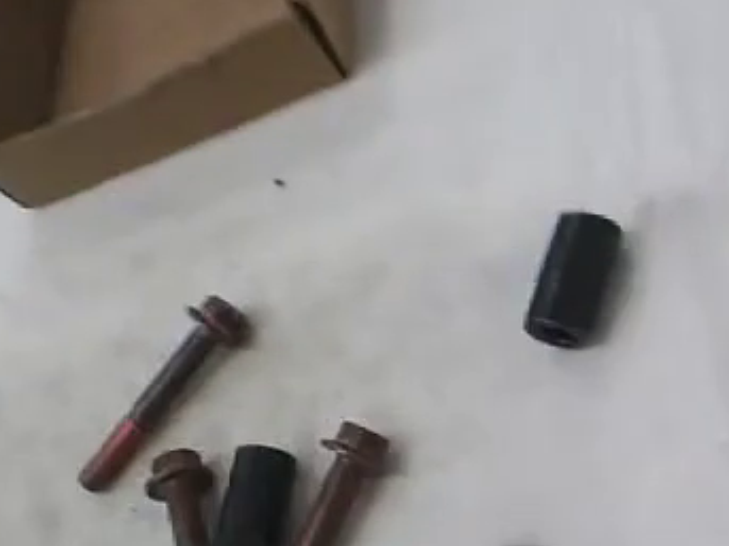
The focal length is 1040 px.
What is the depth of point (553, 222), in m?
0.298
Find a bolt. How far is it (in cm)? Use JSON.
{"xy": [315, 523], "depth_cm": 27.9}
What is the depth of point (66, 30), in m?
0.453
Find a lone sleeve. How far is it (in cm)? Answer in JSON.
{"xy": [570, 277], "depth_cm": 27.0}
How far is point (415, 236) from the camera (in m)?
0.319
